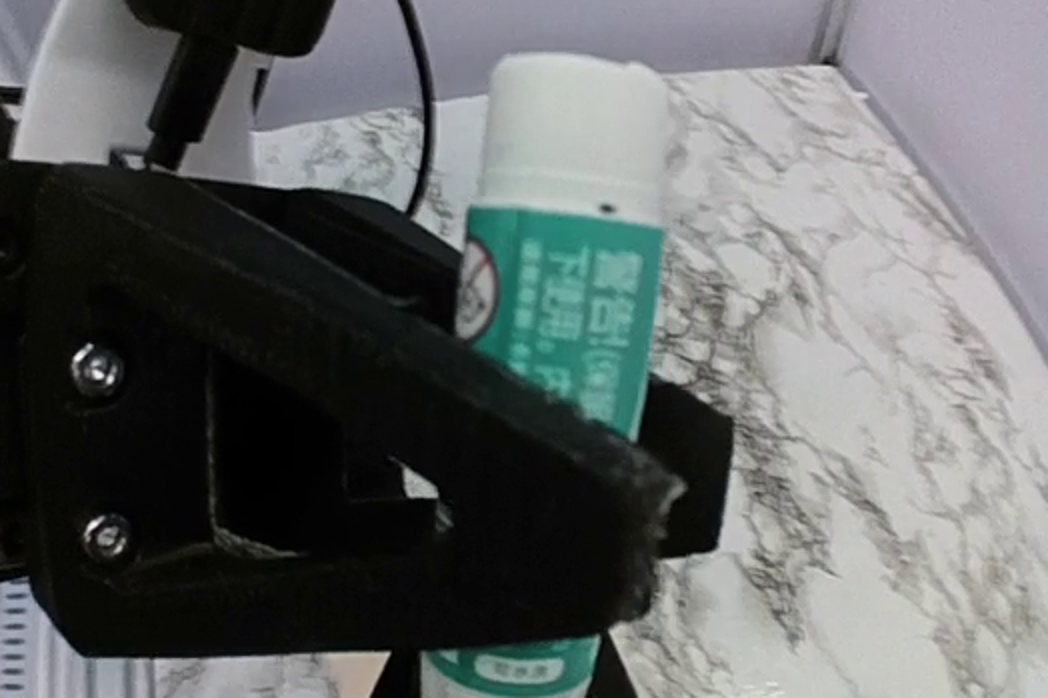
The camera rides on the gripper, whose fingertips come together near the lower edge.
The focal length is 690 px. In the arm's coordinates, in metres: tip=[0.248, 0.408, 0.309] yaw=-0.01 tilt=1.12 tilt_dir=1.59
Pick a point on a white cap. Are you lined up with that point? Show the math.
White cap: pixel (577, 125)
Going straight down, the gripper lands at: (477, 669)
Offset right in the image ~ 0.013 m
Offset up in the image ~ 0.031 m
Image right, in the arm's axes = (cos(yaw), sin(yaw)) = (cos(-0.01), sin(-0.01)) = (1.000, -0.010)
Image up, in the arm's axes = (-sin(yaw), cos(yaw)) = (0.010, 1.000)
Move = offset right * image right + offset up * image up = 0.013 * (1.000, -0.010) + 0.031 * (0.010, 1.000) = (0.013, 0.031) m
Goal = tip + move = (0.248, 0.408) + (0.013, 0.031) = (0.261, 0.439) m
Distance to move = sqrt(0.013**2 + 0.031**2) = 0.034 m
Lined up (within 0.02 m)? 0.034 >= 0.02, so no
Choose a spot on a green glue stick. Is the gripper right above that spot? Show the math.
Green glue stick: pixel (563, 253)
Going straight down, the gripper lands at: (477, 669)
Offset right in the image ~ 0.011 m
Offset up in the image ~ 0.022 m
Image right, in the arm's axes = (cos(yaw), sin(yaw)) = (cos(-0.01), sin(-0.01)) = (1.000, -0.010)
Image up, in the arm's axes = (-sin(yaw), cos(yaw)) = (0.010, 1.000)
Move = offset right * image right + offset up * image up = 0.011 * (1.000, -0.010) + 0.022 * (0.010, 1.000) = (0.011, 0.022) m
Goal = tip + move = (0.248, 0.408) + (0.011, 0.022) = (0.259, 0.430) m
Distance to move = sqrt(0.011**2 + 0.022**2) = 0.025 m
Lined up (within 0.02 m)? 0.025 >= 0.02, so no
